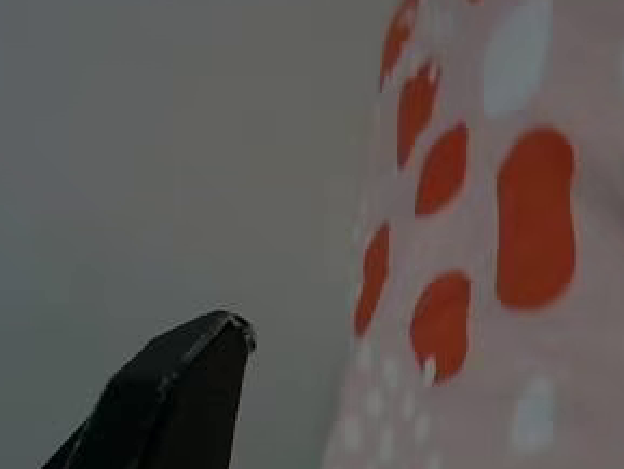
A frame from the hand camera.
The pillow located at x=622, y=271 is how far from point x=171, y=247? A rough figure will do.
They're about 25 inches apart.
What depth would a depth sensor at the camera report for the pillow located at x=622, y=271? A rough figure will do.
Maybe 11 inches.
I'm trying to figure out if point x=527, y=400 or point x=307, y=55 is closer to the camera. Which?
Should be point x=527, y=400.
